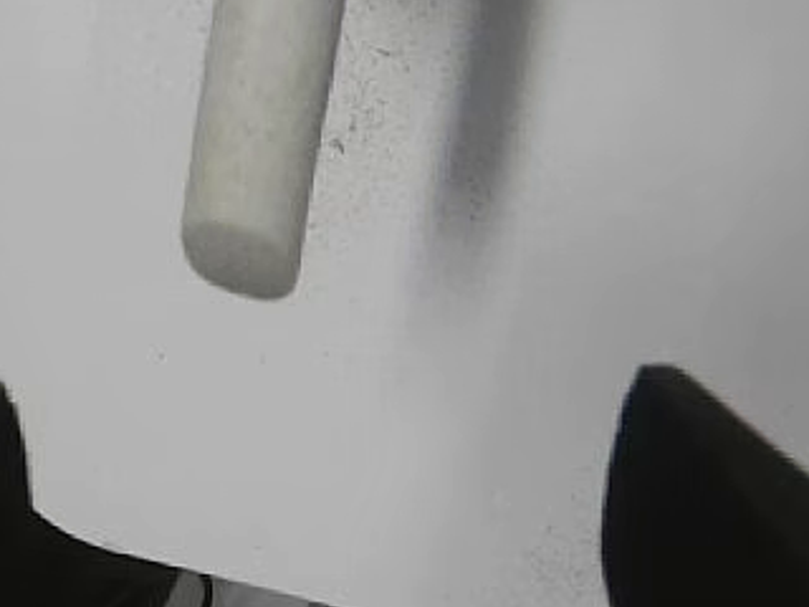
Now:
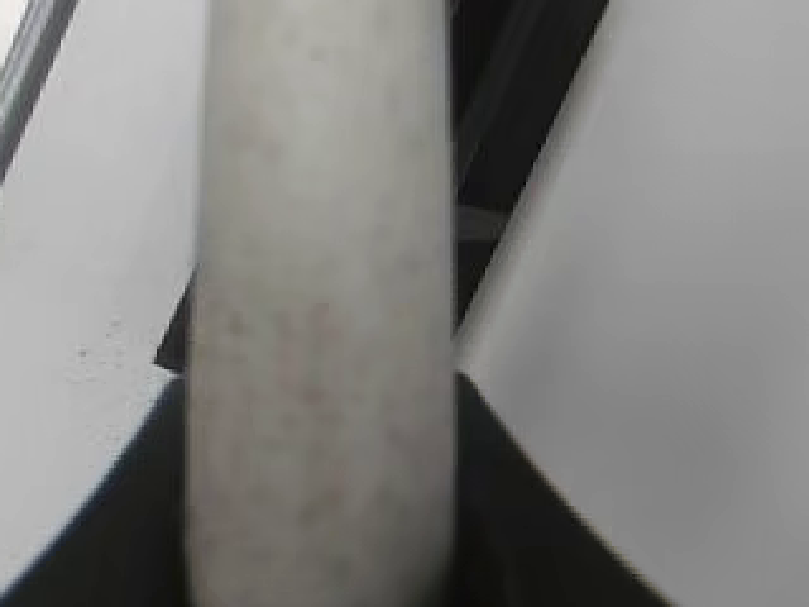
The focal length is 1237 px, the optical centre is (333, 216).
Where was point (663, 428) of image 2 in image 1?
out of view
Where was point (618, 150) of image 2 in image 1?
out of view
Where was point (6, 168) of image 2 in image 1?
out of view
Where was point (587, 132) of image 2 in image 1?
out of view
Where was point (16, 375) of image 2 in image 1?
out of view
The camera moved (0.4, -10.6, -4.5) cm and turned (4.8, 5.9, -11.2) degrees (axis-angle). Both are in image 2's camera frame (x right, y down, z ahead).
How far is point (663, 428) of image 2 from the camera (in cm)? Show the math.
In image 1: out of view, so can't triangulate
Depth by eye ~ 36.4 cm
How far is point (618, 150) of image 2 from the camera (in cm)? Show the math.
In image 1: out of view, so can't triangulate
Depth by eye ~ 35.6 cm
